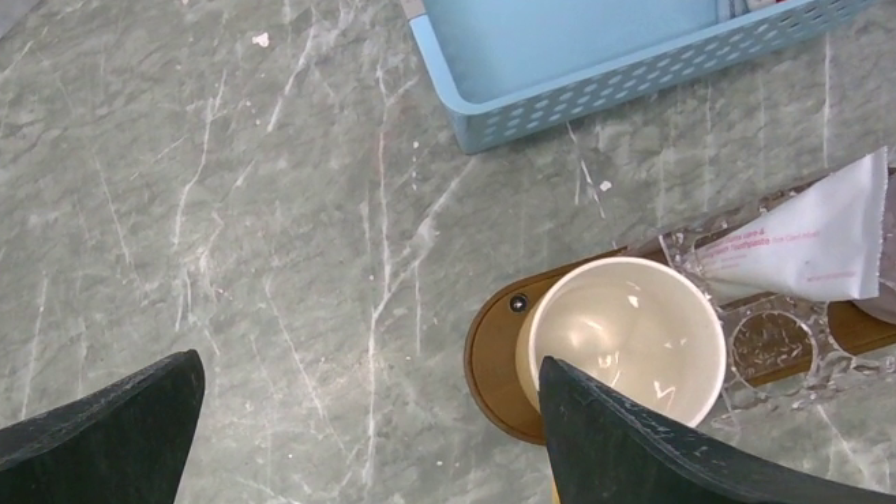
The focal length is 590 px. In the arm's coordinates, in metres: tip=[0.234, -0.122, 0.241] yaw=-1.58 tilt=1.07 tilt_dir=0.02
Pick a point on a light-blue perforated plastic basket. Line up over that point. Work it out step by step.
Light-blue perforated plastic basket: at (553, 44)
Spot straight below the gripper: (399, 394)
Error right in the picture ≈ 0.102 m
Error up in the picture ≈ 0.236 m
Picture right, in the arm's axes = (cos(yaw), sin(yaw)) = (cos(-1.58), sin(-1.58)) = (-0.009, -1.000)
Picture up, in the arm's axes = (-sin(yaw), cos(yaw)) = (1.000, -0.009)
Move = error right × picture right + error up × picture up = 0.102 × (-0.009, -1.000) + 0.236 × (1.000, -0.009) = (0.235, -0.104) m
Target = tip + move = (0.234, -0.122) + (0.235, -0.104) = (0.469, -0.226) m
Length of the move = √(0.235² + (-0.104)²) = 0.257 m
Lined up to begin with (within 0.02 m)? 0.257 ≥ 0.02, so no
